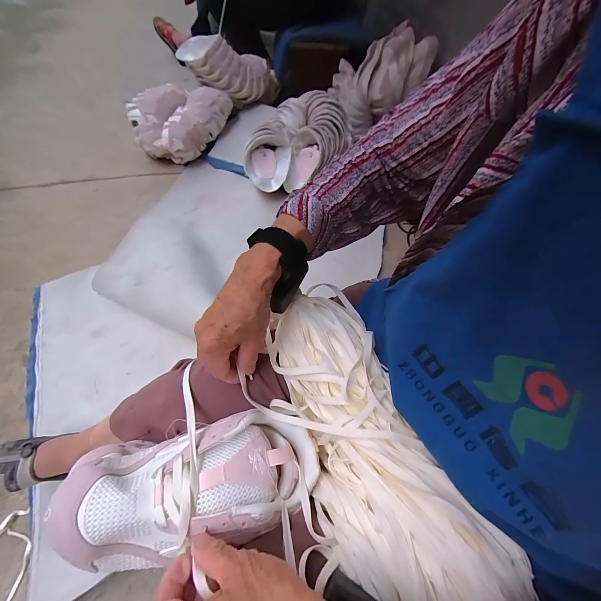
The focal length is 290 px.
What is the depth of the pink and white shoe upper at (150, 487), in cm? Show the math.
Edges: (46, 528), (318, 461)
Physical size ≈ 29.3 cm
Apparent size = sqrt((318 - 46)^2 + (528 - 461)^2) = 280 px
Depth = focal length * physical size / apparent size = 290 * 29.3 / 280 = 30.3 cm
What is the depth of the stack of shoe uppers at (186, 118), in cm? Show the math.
Edges: (125, 107), (233, 107)
Physical size ≈ 42.7 cm
Apparent size = 233 - 125 = 108 px
Depth = focal length * physical size / apparent size = 290 * 42.7 / 108 = 114.7 cm
